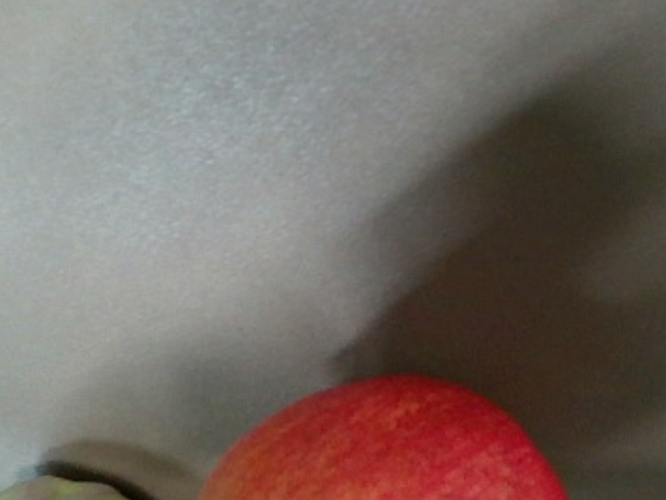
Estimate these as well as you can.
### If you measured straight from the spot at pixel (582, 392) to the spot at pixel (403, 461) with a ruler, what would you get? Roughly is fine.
5 cm.

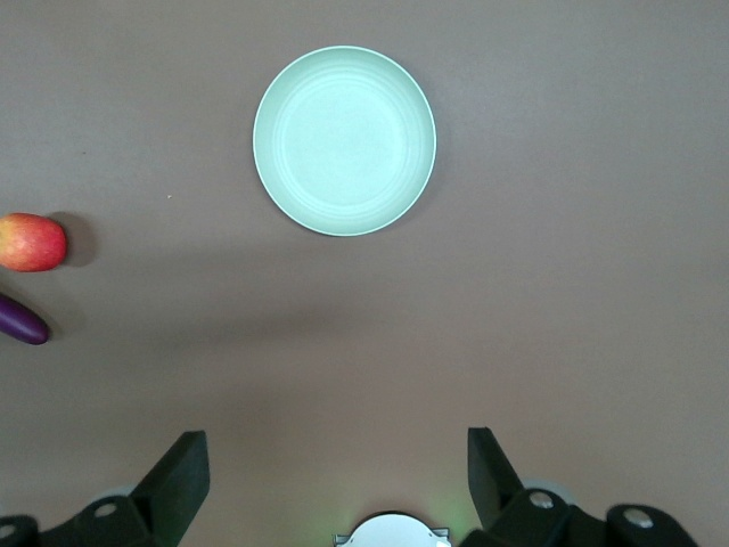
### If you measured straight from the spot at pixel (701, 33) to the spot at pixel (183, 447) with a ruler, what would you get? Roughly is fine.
70 cm.

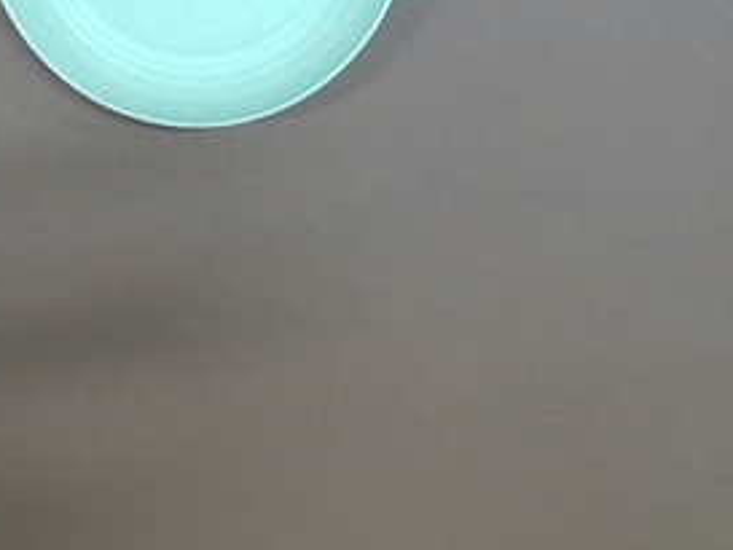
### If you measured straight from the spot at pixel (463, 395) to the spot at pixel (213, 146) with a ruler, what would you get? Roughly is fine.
21 cm.

